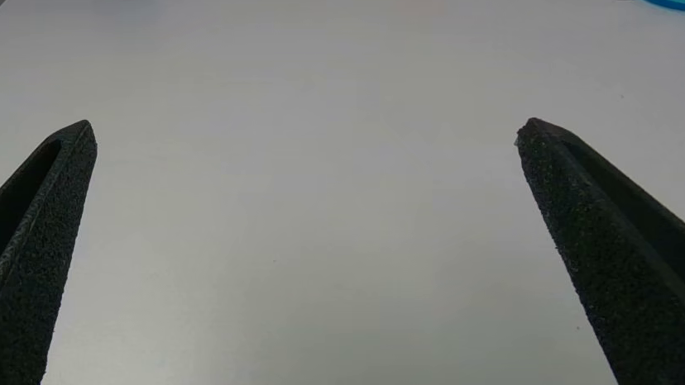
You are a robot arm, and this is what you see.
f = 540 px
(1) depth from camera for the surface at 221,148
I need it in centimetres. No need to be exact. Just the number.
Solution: 32
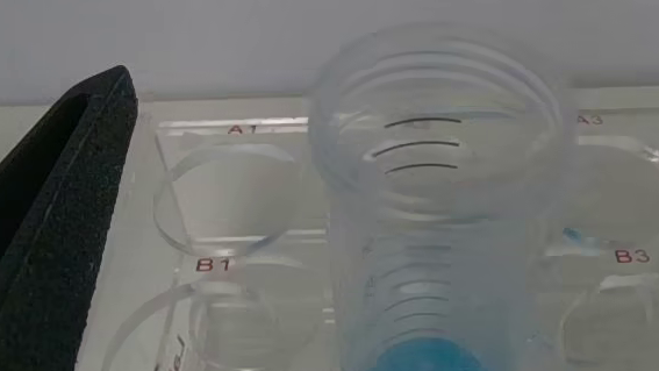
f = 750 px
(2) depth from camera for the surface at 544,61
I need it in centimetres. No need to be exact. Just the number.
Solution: 27
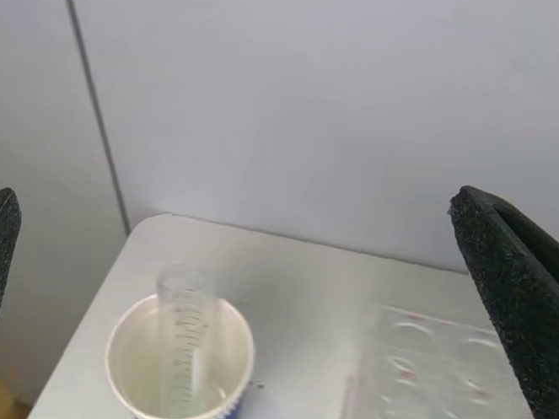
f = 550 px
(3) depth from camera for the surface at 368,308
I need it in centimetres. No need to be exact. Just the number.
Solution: 42
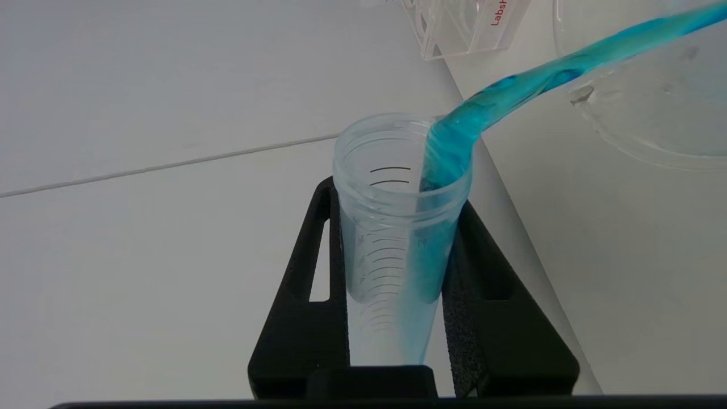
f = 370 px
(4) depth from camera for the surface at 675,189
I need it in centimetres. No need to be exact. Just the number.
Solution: 20
